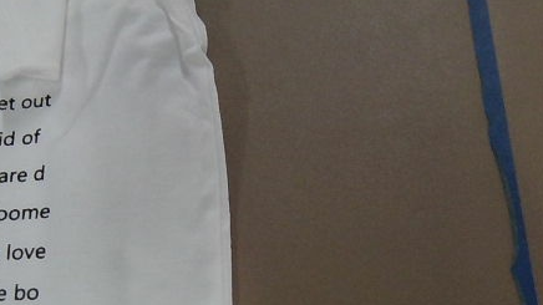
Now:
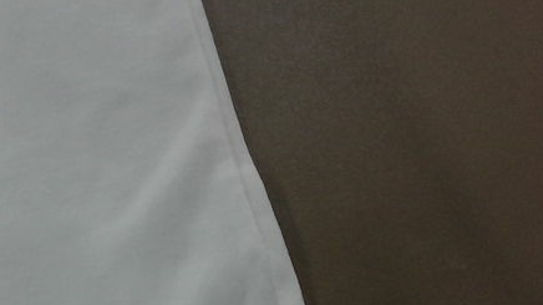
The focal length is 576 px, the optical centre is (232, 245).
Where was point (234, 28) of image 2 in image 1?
[248, 251]
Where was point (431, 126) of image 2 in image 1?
out of view
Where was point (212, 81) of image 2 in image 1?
[223, 288]
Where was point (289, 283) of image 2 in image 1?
out of view
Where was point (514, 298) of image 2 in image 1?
out of view
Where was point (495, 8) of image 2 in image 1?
[430, 286]
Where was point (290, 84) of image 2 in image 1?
[274, 304]
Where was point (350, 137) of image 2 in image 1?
out of view
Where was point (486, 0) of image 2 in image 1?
[426, 278]
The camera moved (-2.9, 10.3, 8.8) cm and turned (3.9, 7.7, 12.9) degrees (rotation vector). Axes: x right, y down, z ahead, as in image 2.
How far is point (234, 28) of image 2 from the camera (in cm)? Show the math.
Same point in image 1: (248, 251)
Lens distortion: small
Corrected for the turn = (248, 251) rotated by (-3.9, -7.7, -12.9) degrees = (176, 295)
Shift in y = 295 − 28 = 267 px
Pixels from centre = 295 − 245 = 50 px
Depth = (focal length × move down − pixels from centre × move ahead) ÷ shift = (576 × 10.3 − 50 × 8.8) ÷ 267 = (5932.8 − 440) ÷ 267 = 5492.8 ÷ 267 = 20.6 cm
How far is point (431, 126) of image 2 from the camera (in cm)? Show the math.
Same point in image 1: out of view, so can't triangulate
Depth by eye ≈ 19.1 cm
